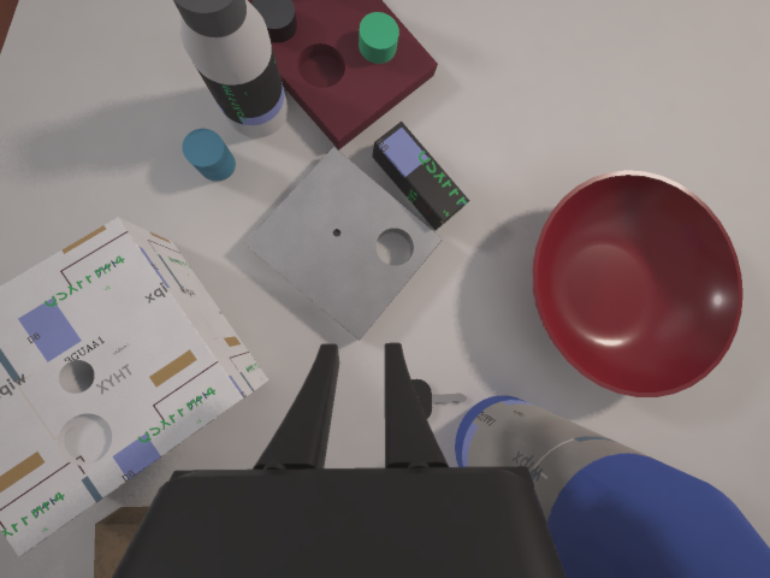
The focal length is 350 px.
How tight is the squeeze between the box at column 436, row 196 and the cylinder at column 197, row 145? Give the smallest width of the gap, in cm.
9.2
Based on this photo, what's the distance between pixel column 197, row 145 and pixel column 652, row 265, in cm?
32.1
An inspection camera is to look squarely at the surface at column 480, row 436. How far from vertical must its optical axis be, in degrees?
90
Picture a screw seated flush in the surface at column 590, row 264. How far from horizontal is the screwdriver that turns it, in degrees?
90
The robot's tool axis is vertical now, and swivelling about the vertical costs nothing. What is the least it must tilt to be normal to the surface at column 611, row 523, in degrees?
60
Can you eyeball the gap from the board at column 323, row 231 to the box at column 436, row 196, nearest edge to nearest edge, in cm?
0.5
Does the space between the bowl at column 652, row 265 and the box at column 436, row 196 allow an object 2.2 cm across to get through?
Yes
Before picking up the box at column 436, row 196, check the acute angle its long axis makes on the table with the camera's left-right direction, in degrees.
49
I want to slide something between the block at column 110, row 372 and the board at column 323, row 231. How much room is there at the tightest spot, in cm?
3.7
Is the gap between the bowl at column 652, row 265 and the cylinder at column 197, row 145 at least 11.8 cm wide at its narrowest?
Yes
